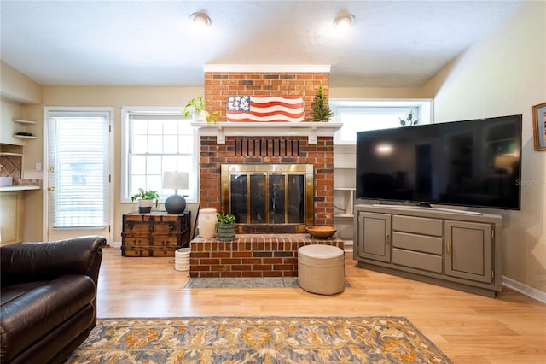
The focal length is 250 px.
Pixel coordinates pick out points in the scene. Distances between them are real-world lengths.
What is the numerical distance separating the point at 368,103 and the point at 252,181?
209 centimetres

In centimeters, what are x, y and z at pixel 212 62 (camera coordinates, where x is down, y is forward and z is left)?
(-149, 316, 75)

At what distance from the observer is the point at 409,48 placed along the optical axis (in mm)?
2883

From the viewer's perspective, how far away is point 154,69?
3352 mm

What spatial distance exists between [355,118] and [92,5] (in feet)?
11.0

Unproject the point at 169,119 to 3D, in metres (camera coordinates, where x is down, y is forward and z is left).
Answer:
(-0.98, 3.95, 1.62)

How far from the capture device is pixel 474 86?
2.87 m

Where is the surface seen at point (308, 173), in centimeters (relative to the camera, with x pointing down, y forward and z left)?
(-10, 316, -44)

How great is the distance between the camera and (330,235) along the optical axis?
2830 millimetres

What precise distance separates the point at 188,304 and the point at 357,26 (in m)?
3.03

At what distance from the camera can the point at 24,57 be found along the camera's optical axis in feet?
10.2

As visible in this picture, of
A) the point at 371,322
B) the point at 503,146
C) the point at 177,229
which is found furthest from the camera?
the point at 177,229

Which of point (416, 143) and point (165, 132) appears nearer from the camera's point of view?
point (416, 143)

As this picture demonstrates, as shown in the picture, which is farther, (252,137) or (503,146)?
(252,137)

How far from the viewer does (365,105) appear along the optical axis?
3.79 meters

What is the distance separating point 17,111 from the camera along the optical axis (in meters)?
3.72

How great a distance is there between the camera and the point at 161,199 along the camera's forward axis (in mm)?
3908

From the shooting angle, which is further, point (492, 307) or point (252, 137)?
point (252, 137)

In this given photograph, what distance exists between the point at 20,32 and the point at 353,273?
4354mm

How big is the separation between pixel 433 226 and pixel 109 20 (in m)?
3.75

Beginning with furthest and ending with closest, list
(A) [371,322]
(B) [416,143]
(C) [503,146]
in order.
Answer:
(B) [416,143], (C) [503,146], (A) [371,322]

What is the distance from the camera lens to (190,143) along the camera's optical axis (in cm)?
395

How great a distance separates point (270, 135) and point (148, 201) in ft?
6.42
